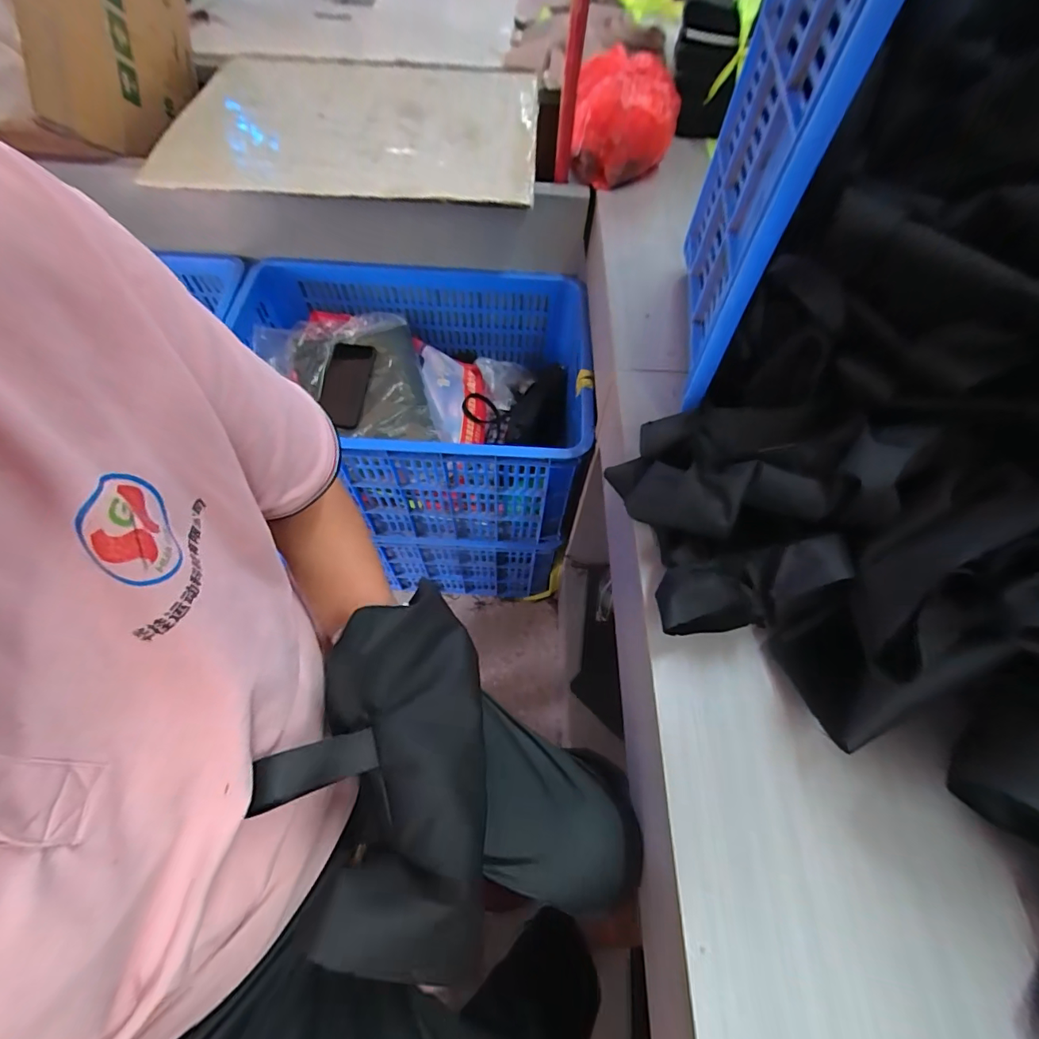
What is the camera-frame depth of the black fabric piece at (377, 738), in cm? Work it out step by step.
Edges: (420, 584), (418, 986)
True size parallel to the image plane ≈ 25.6 cm
Apparent size = √((420 - 418)² + (986 - 584)²) = 402 px
Focal length ≈ 480 px
Depth = focal length × true size / apparent size = 480 × 25.6 / 402 = 30.6 cm
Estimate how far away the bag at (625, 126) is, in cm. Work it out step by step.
Edges: (619, 45), (619, 187)
True size parallel to the image plane ≈ 22.8 cm
Apparent size = 187 - 45 = 142 px
Depth = focal length × true size / apparent size = 480 × 22.8 / 142 = 77.1 cm
